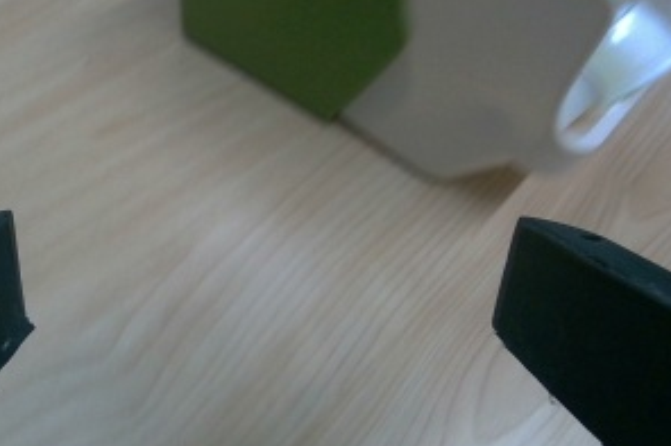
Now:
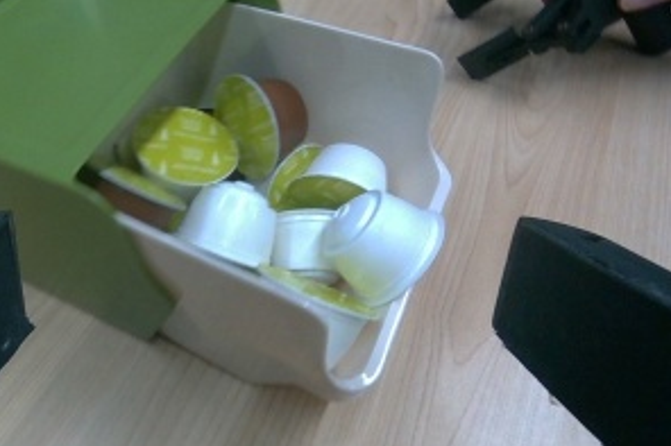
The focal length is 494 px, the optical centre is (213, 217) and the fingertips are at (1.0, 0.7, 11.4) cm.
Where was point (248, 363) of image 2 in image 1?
[440, 141]
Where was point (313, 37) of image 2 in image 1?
out of view
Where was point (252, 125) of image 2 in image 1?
out of view
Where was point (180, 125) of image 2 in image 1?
out of view
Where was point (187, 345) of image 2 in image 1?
[369, 127]
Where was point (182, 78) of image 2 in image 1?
out of view
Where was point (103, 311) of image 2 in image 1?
[289, 85]
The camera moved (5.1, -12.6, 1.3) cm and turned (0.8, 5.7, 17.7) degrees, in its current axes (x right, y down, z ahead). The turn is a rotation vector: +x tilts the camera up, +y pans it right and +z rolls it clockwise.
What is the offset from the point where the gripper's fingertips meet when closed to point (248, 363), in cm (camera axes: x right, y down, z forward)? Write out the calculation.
Match in image 1: (440, 141)
Lens distortion: small
Corrected for the turn = (440, 141) rotated by (-0.8, -5.7, -17.7) degrees = (352, 95)
Shift in y = 95 - 363 = -268 px
Pixels from centre = 95 - 217 = -122 px
Depth = (focal length * move down - pixels from centre * move ahead) / shift = (494 * (-12.6) - (-122) * 1.3) / (-268) = (-6224.4 - (-158.6)) / (-268) = -6065.8 / (-268) = 22.6 cm
Right of the camera = (x - centre x) * depth / focal length = (248 - 213) * 22.6 / 494 = 1.6 cm
Down from the camera = (y - centre y) * depth / focal length = (363 - 217) * 22.6 / 494 = 6.7 cm
Offset = (right, down, depth) - fingertips = (1.6, 6.7, 22.6) - (1.0, 0.7, 11.4) = (0.6, 6.0, 11.2) cm
Is that point where the fingertips would close? no
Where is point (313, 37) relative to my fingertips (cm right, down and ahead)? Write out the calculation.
Match in image 1: out of view, so can't triangulate
Estimated depth ≈ 23.3 cm
Right of the camera = (x - centre x) * depth / focal length = (313 - 213) * 23.3 / 494 = 4.7 cm
Down from the camera = (y - centre y) * depth / focal length = (37 - 217) * 23.3 / 494 = -8.5 cm
Offset = (right, down, depth) - fingertips = (4.7, -8.5, 23.3) - (1.0, 0.7, 11.4) = (3.7, -9.2, 11.9) cm
Is that point where the fingertips would close? no
